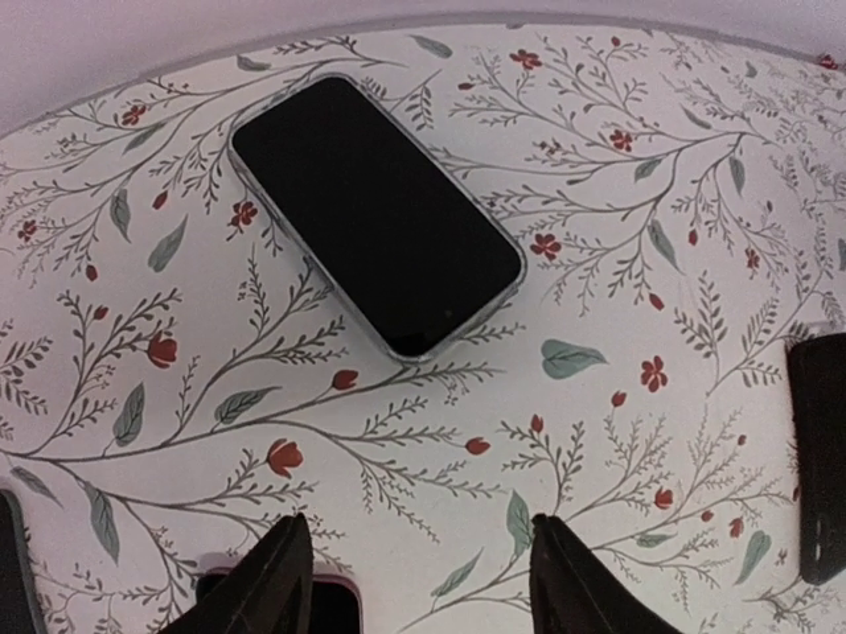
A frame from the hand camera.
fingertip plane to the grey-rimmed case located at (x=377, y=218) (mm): 128
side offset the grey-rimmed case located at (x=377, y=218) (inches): left 0.7
